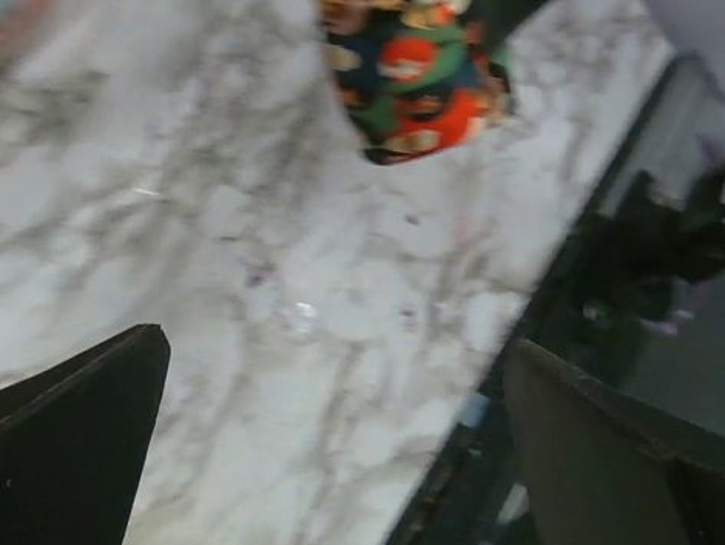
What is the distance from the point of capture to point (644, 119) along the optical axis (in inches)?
27.61

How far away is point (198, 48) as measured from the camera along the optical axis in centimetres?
43.2

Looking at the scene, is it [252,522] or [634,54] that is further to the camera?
[634,54]

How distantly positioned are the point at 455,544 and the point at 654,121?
0.52 metres

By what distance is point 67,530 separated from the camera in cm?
10.1

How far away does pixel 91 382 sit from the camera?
0.11 meters

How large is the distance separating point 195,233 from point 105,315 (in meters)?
0.08

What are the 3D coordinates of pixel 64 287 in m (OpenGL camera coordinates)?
(-0.185, -0.010, -0.368)

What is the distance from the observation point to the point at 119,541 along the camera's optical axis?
0.404 feet

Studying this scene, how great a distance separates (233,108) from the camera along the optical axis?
1.448ft

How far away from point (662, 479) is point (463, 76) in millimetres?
182

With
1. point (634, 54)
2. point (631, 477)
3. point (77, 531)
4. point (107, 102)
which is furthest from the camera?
point (634, 54)

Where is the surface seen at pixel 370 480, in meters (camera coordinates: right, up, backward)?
(0.006, -0.161, -0.465)

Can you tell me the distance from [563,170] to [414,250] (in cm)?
21.3

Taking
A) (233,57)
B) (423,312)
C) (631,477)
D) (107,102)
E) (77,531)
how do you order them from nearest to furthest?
(631,477) → (77,531) → (107,102) → (233,57) → (423,312)

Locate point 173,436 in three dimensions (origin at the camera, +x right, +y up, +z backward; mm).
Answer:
(-125, -108, -393)

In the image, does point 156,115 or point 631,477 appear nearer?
point 631,477

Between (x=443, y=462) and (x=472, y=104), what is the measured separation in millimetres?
351

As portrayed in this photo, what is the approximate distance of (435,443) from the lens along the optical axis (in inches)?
19.68

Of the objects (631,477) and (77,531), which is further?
(77,531)

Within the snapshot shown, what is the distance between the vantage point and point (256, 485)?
417 millimetres

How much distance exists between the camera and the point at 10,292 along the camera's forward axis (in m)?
0.35

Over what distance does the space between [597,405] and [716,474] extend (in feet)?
0.10
